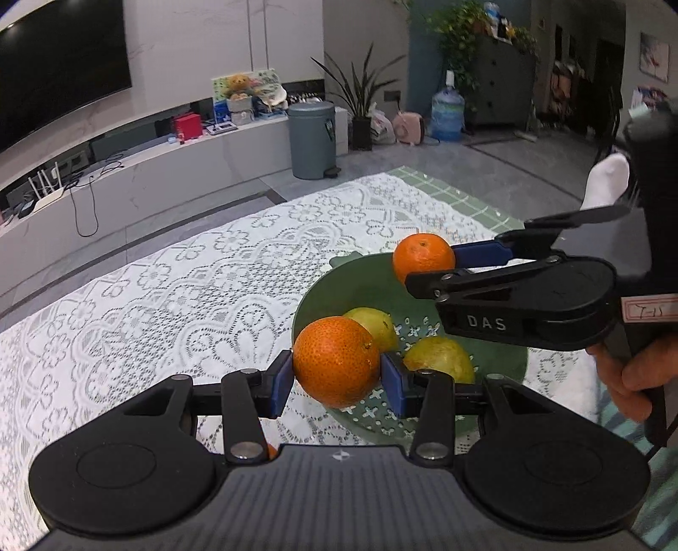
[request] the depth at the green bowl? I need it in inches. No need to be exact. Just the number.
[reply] 12
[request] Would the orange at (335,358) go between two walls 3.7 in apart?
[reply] yes
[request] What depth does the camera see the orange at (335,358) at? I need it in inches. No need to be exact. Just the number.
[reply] 5
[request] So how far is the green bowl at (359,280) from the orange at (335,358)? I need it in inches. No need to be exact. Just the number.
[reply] 7
